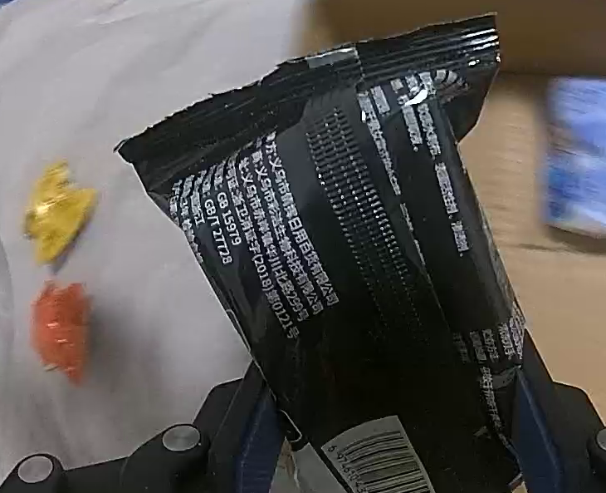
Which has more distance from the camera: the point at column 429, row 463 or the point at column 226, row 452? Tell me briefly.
It's the point at column 429, row 463.
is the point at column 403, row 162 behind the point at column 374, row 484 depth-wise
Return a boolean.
False
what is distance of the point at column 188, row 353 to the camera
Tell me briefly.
396mm from the camera.
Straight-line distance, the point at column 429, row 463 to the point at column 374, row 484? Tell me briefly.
14mm
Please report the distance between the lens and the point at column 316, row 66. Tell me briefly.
Approximately 93mm.
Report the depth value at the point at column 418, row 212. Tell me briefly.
That's 90mm.
